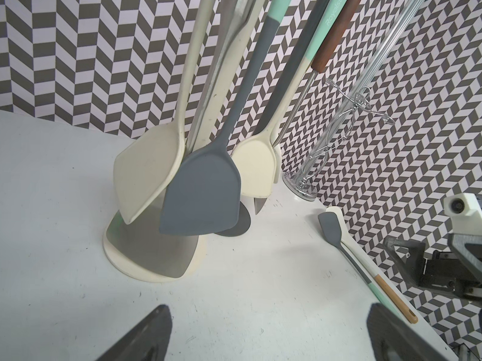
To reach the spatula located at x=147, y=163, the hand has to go left.
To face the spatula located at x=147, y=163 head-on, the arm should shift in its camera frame up.
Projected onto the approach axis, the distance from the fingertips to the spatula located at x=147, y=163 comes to 129 mm.
